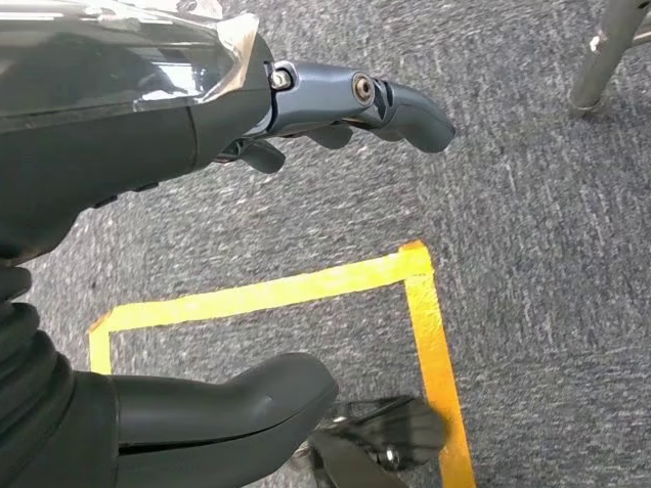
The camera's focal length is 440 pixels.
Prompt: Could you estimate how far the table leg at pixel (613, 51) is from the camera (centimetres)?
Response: 17.3 cm

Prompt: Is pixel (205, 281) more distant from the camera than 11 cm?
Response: yes

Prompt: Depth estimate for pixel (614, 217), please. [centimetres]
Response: 21.2 cm

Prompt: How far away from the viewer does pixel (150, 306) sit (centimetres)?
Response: 27.7 cm

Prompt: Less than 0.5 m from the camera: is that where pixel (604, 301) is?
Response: yes

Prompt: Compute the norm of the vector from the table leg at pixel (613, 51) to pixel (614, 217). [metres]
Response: 0.080 m

